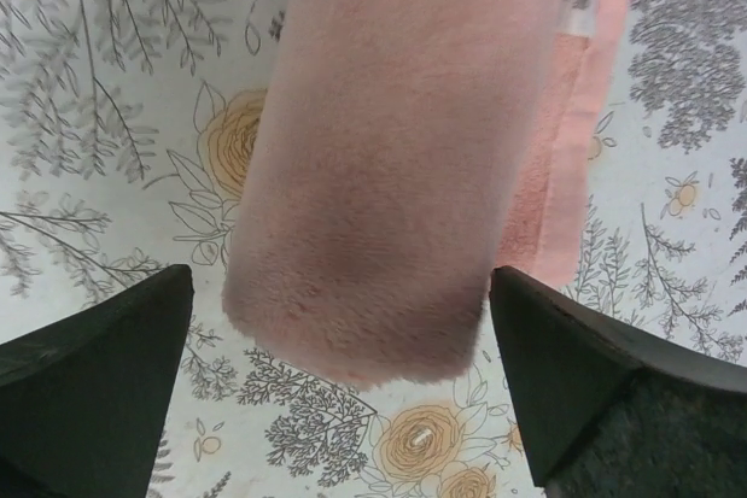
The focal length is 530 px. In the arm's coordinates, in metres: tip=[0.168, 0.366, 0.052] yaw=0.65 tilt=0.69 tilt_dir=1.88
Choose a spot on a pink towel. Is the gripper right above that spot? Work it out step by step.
Pink towel: pixel (542, 235)
Where the gripper would land: (339, 275)
Offset right in the image ≈ 0.086 m
Offset up in the image ≈ -0.003 m
Image right, in the arm's axes = (cos(yaw), sin(yaw)) = (cos(0.65), sin(0.65)) = (0.796, 0.605)
Image up, in the arm's axes = (-sin(yaw), cos(yaw)) = (-0.605, 0.796)
Move = offset right · image right + offset up · image up = 0.086 · (0.796, 0.605) + (-0.003) · (-0.605, 0.796) = (0.070, 0.050) m
New position = tip + move = (0.168, 0.366) + (0.070, 0.050) = (0.238, 0.416) m
Distance to move = √(0.070² + 0.050²) = 0.086 m
Lined up (within 0.02 m)? 0.086 ≥ 0.02, so no
